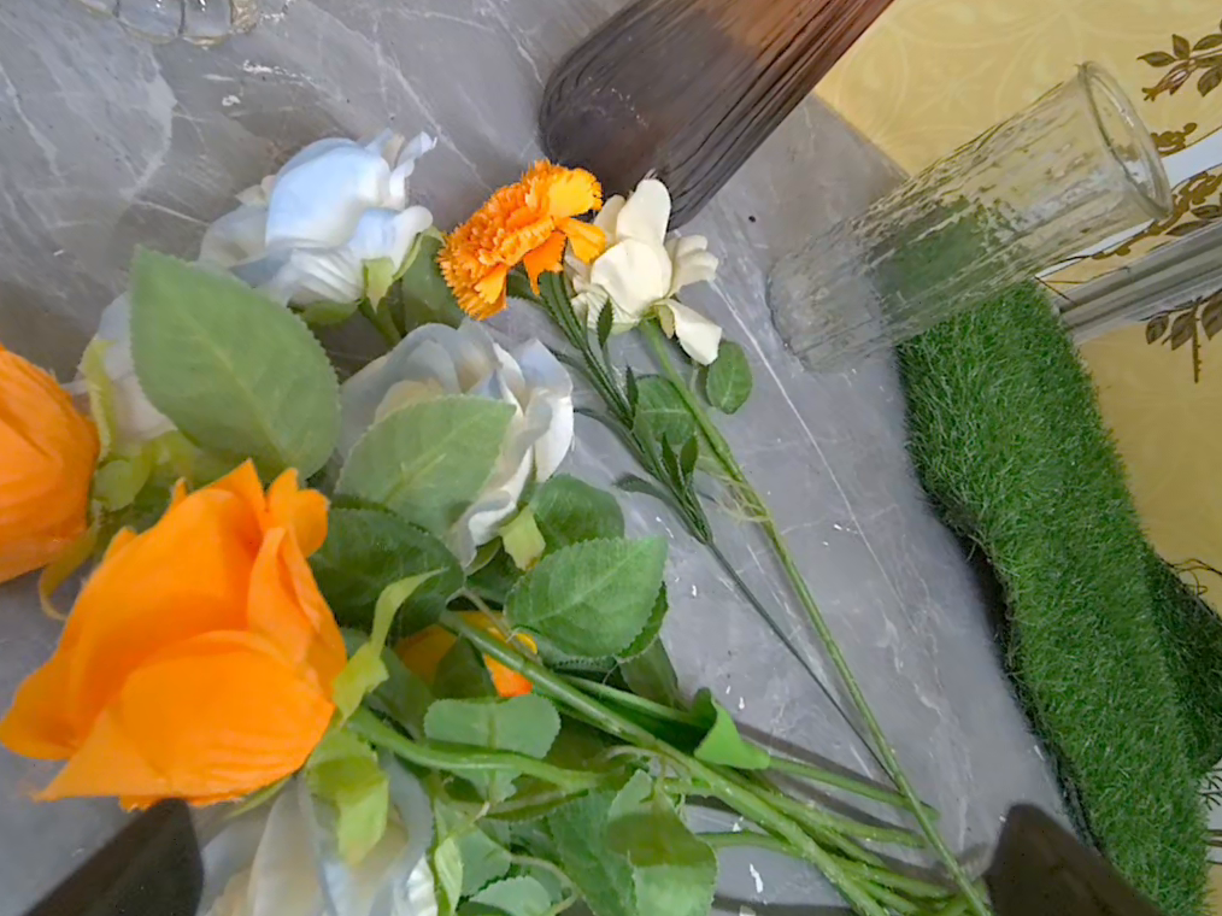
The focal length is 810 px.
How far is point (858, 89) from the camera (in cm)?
68.5
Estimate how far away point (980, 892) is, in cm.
43.0
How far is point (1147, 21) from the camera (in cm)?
61.3
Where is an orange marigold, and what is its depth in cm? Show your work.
Pixel: (523, 228)
Edges: (499, 189), (544, 272)
Apparent span = √((544 − 499)² + (272 − 189)²) = 94 px
Real span ≈ 3.8 cm
Depth = focal length × real span ÷ apparent span = 810 × 3.8 ÷ 94 = 32.7 cm
